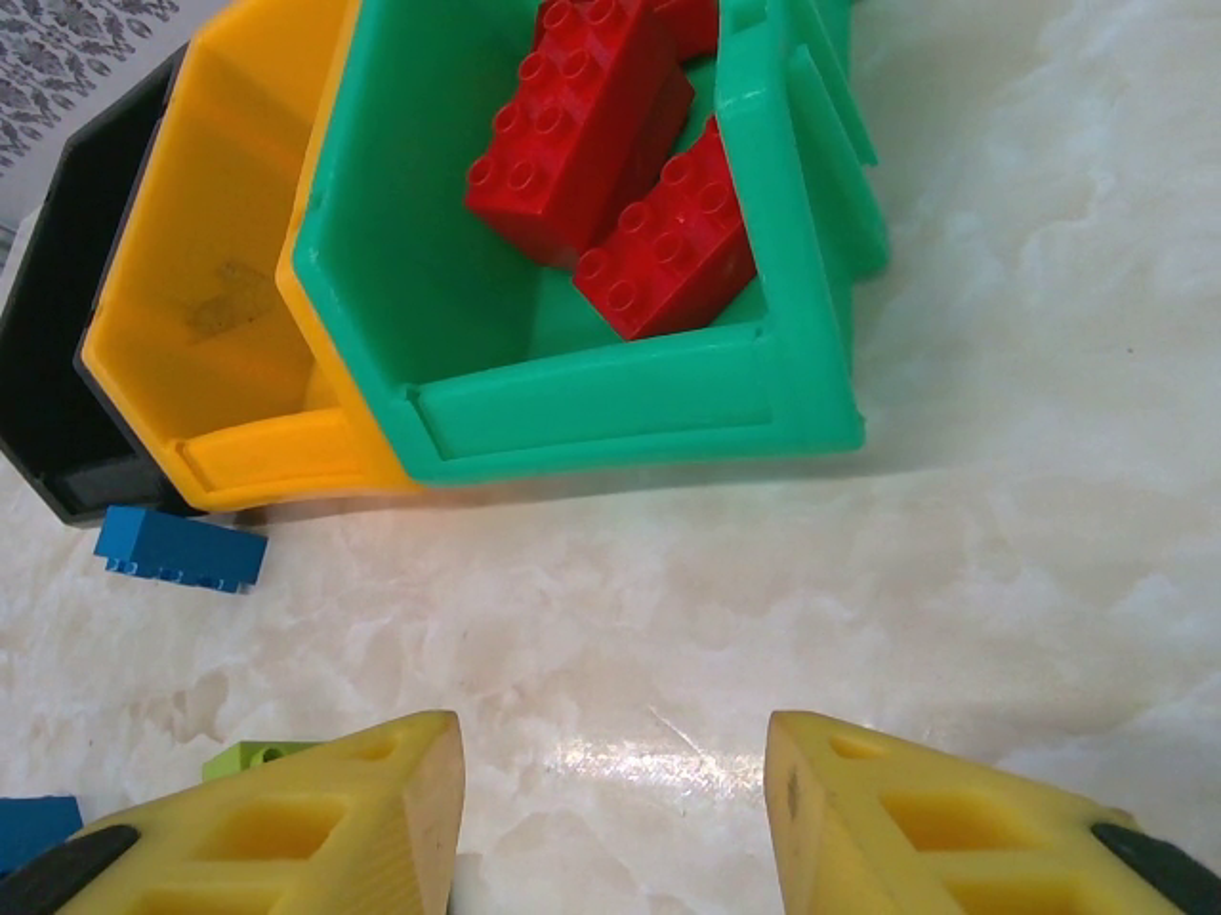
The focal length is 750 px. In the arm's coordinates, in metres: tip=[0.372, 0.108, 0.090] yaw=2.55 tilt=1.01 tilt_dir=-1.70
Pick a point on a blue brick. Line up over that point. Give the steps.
Blue brick: at (182, 549)
Going straight down, the gripper lands at: (838, 763)
Offset right in the picture ≈ -0.222 m
Offset up in the picture ≈ 0.076 m
Picture right, in the arm's axes = (cos(yaw), sin(yaw)) = (cos(2.55), sin(2.55)) = (-0.830, 0.558)
Picture up, in the arm's axes = (-sin(yaw), cos(yaw)) = (-0.558, -0.830)
Move = offset right × picture right + offset up × picture up = -0.222 × (-0.830, 0.558) + 0.076 × (-0.558, -0.830) = (0.142, -0.187) m
New position = tip + move = (0.372, 0.108) + (0.142, -0.187) = (0.514, -0.079) m
Length of the move = √(0.142² + (-0.187)²) = 0.235 m
Already lined up (within 0.02 m)? 0.235 ≥ 0.02, so no
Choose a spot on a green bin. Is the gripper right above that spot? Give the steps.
Green bin: at (630, 410)
Going straight down, the gripper lands at: (838, 763)
Offset right in the picture ≈ -0.023 m
Offset up in the picture ≈ 0.070 m
Picture right, in the arm's axes = (cos(yaw), sin(yaw)) = (cos(2.55), sin(2.55)) = (-0.830, 0.558)
Picture up, in the arm's axes = (-sin(yaw), cos(yaw)) = (-0.558, -0.830)
Move = offset right × picture right + offset up × picture up = -0.023 × (-0.830, 0.558) + 0.070 × (-0.558, -0.830) = (-0.020, -0.071) m
New position = tip + move = (0.372, 0.108) + (-0.020, -0.071) = (0.352, 0.037) m
Length of the move = √((-0.020)² + (-0.071)²) = 0.074 m
Lined up (within 0.02 m)? 0.074 ≥ 0.02, so no
